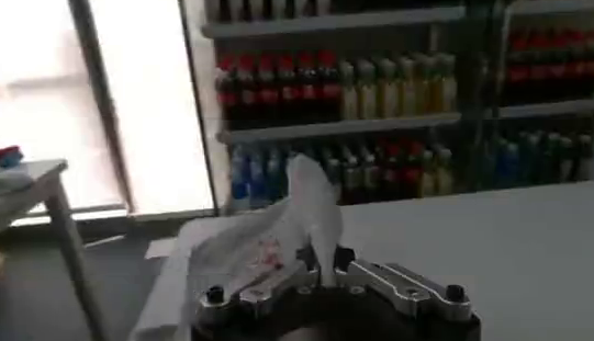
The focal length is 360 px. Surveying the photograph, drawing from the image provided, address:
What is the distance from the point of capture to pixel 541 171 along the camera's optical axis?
136.2cm

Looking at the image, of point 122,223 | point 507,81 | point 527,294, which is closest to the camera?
point 527,294

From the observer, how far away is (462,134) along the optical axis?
1449mm

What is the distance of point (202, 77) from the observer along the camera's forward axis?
5.713 ft

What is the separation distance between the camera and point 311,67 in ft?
4.141

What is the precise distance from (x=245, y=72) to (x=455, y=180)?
89.6 centimetres

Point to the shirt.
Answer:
(306, 195)

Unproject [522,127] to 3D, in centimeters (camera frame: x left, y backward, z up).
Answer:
(-94.8, -150.2, 18.0)

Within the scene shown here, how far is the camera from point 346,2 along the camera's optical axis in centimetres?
121.7

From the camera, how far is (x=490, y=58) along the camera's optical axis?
120.0 centimetres

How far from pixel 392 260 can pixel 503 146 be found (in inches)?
43.69

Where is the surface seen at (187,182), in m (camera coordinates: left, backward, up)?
(0.625, -2.074, -0.068)

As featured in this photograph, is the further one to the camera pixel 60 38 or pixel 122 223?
pixel 122 223

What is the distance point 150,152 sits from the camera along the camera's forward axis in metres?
2.001

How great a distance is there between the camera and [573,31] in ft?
4.439

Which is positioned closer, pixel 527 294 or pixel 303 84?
pixel 527 294

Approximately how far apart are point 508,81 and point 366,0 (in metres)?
0.573

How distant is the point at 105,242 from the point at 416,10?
199.2 cm
